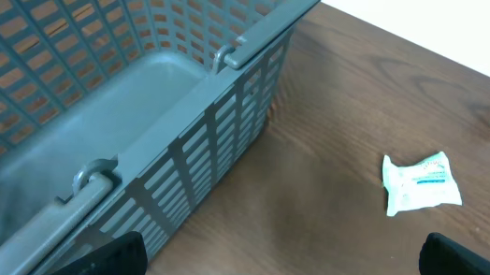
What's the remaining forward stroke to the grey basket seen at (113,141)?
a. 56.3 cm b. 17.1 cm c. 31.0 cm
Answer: c.
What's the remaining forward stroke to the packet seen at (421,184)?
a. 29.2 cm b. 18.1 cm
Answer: a.
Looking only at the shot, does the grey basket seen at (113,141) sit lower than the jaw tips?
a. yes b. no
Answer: b.
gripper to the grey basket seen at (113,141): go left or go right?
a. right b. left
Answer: b.
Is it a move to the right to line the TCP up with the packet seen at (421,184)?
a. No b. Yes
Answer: b.
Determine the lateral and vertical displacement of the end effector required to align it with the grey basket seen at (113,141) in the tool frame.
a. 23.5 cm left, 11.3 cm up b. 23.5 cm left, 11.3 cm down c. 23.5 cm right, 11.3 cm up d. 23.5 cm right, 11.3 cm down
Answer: b.
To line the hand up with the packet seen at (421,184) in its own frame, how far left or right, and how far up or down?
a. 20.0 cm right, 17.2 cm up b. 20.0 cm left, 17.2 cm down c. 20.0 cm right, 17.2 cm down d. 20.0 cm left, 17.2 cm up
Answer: c.
